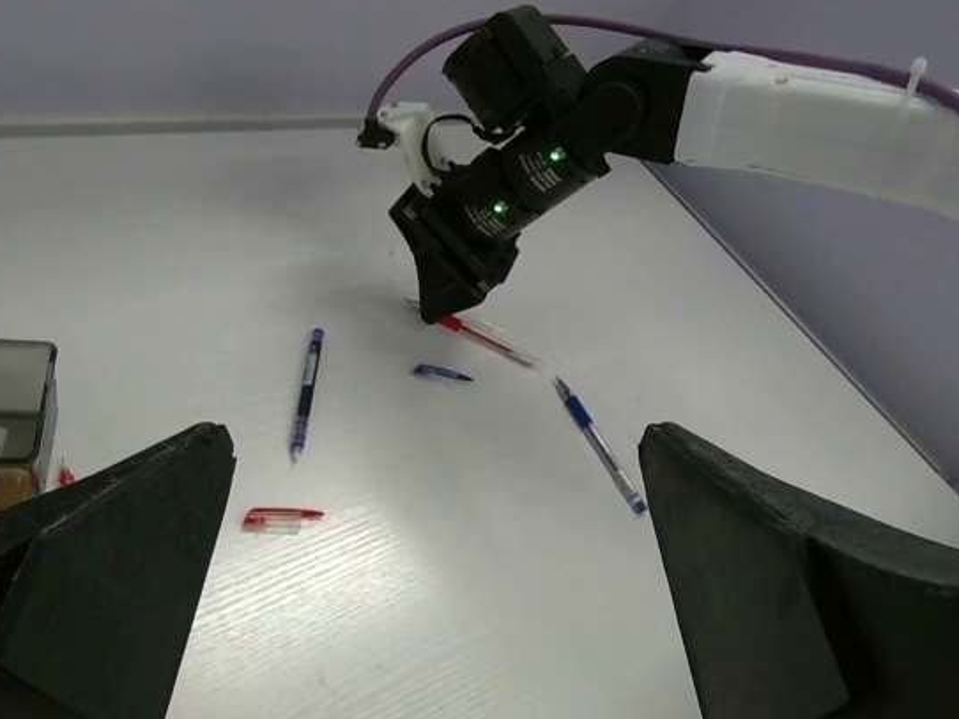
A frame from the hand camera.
Along the camera's viewing axis, the purple-ended pen is 54.3 cm out.
For alignment with the purple-ended pen, the direction of travel is left.
